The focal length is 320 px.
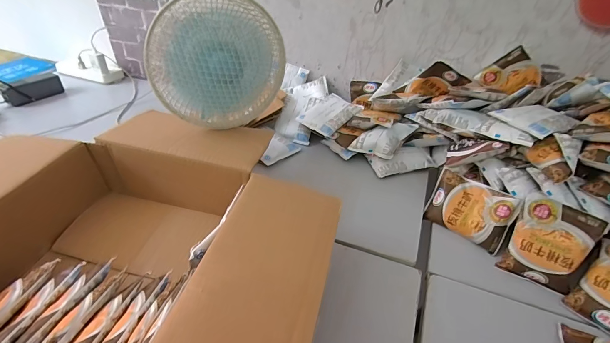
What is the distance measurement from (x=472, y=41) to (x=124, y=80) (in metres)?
0.977

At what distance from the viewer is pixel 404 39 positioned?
680 millimetres

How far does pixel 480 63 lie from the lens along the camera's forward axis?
0.654 metres

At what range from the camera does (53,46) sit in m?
1.371

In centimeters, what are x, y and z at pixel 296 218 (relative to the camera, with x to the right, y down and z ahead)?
(-1.0, 5.8, 39.7)

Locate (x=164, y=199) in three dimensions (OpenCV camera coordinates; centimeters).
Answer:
(-22.9, 4.5, 52.9)

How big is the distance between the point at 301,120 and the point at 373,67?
21.0 centimetres

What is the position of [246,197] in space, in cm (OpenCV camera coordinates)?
(-7.4, 3.4, 41.5)

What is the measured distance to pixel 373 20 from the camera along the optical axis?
682 millimetres

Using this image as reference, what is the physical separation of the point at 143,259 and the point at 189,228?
0.261ft

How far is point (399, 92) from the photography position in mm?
700

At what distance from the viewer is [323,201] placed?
0.429 metres

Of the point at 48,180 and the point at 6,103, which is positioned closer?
the point at 48,180

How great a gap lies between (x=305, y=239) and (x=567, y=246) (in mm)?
372

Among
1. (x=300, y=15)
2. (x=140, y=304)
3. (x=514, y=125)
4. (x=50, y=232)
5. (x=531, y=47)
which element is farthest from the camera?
(x=300, y=15)

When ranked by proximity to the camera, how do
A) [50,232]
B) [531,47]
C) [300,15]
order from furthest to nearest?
[300,15]
[531,47]
[50,232]

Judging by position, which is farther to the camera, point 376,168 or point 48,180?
point 376,168

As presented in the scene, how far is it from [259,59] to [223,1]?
0.370 ft

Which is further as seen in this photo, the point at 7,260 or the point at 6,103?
the point at 6,103

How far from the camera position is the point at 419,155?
665 millimetres

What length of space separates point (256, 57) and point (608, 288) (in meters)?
0.618

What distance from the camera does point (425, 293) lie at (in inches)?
17.78

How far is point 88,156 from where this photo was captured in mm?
507
